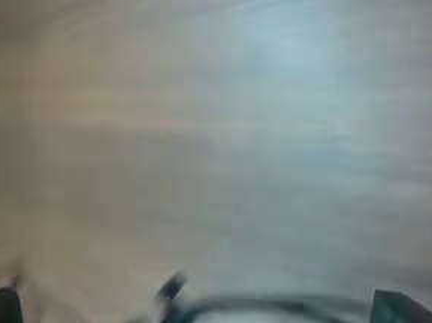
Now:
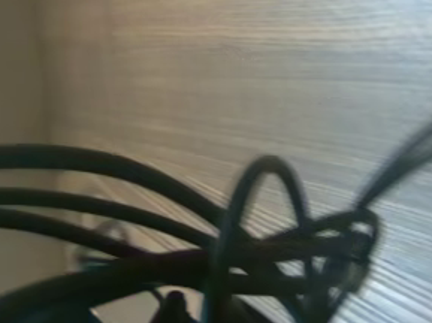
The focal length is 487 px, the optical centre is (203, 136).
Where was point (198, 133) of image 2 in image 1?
[80, 196]
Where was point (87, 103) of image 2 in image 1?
out of view
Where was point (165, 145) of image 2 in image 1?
[54, 207]
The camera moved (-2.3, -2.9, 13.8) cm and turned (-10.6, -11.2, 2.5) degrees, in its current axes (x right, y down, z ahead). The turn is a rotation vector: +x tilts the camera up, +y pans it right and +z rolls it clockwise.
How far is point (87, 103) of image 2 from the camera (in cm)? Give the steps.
Same point in image 1: out of view, so can't triangulate
Depth by eye: about 62.3 cm
